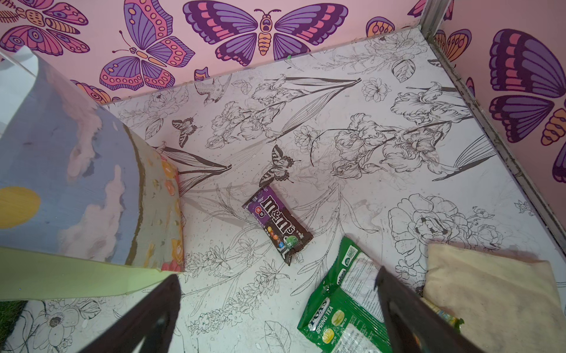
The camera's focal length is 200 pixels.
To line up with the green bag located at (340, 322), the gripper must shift right.
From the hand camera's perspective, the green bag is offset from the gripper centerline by 17.5 centimeters down.
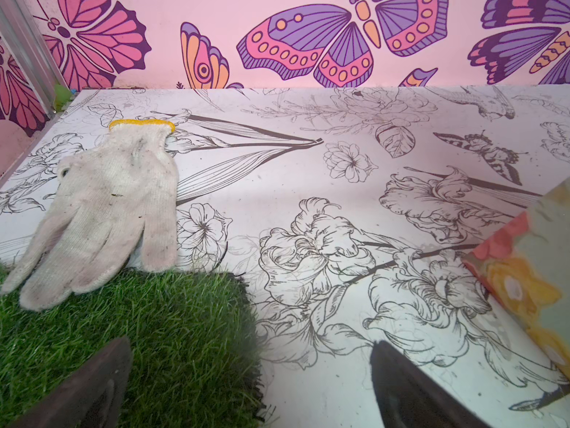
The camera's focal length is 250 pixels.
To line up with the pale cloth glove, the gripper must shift left.
